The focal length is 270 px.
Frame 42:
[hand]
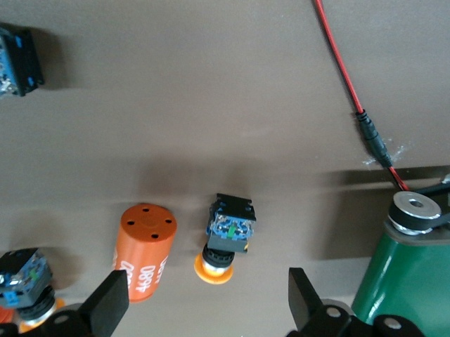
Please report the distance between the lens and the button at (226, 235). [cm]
About 22.8 cm

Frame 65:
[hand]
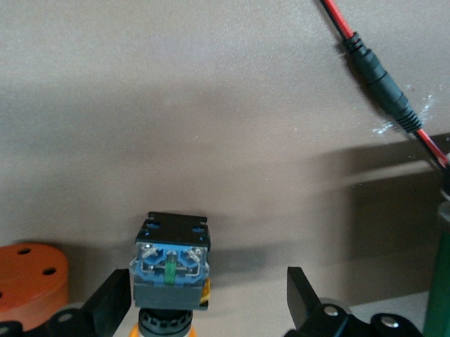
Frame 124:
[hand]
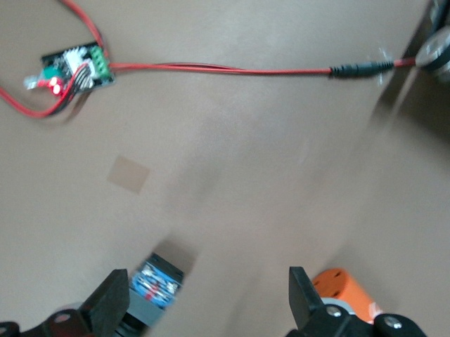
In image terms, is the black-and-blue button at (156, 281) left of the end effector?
Yep

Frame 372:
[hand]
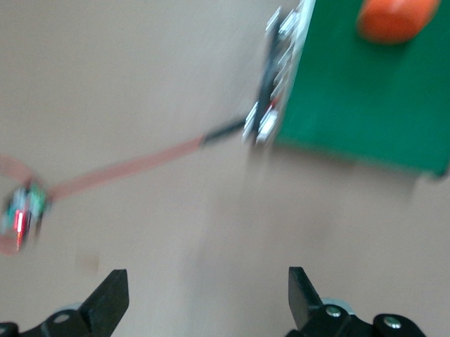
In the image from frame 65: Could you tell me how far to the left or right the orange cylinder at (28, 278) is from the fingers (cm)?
Left 8.1 cm

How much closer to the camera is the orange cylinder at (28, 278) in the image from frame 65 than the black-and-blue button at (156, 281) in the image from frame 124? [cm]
7.8 cm

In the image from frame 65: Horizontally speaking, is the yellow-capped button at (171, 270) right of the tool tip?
Nope

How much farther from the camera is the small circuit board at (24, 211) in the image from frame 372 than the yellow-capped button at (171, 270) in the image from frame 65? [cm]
18.5 cm

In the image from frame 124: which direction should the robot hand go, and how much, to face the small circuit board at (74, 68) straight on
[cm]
Left 11.3 cm / up 14.0 cm

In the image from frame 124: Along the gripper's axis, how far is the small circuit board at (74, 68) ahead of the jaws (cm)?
About 6.6 cm

